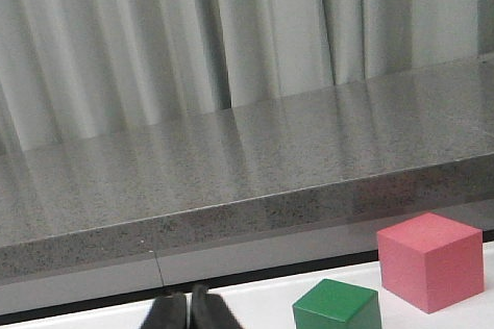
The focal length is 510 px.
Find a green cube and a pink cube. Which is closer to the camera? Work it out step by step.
Green cube: pixel (338, 315), depth ≈ 38.7 cm
Pink cube: pixel (430, 254), depth ≈ 42.9 cm
Comparison: 38.7 < 42.9
Closer to the camera: green cube
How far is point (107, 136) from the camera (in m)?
1.130
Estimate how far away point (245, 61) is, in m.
1.120
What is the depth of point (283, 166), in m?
0.614
